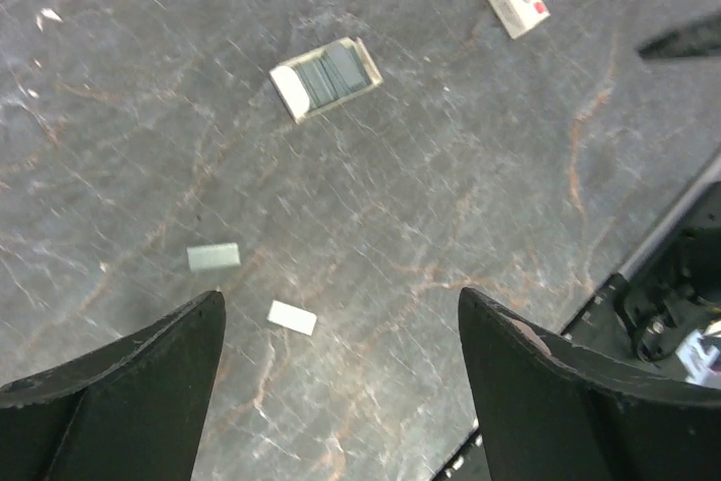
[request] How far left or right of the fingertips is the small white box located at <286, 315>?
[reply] 1.2 inches left
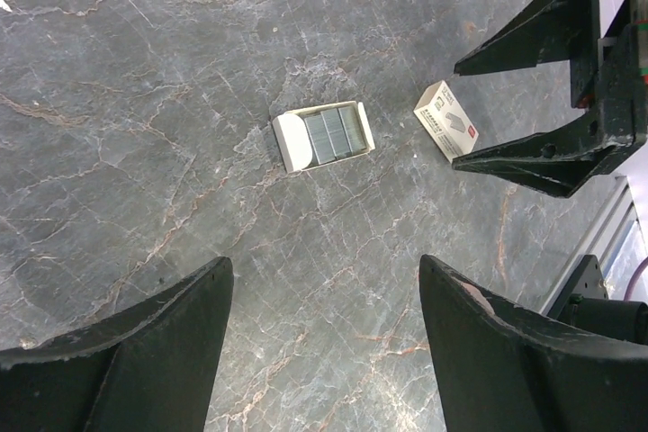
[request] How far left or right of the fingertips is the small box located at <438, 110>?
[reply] 3.2 inches right
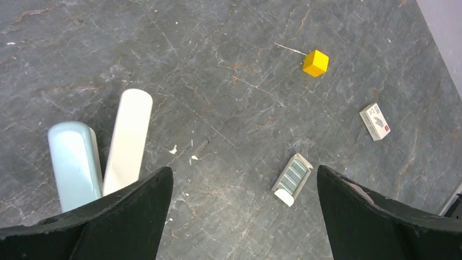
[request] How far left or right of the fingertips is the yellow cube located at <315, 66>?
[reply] 4.0 inches right
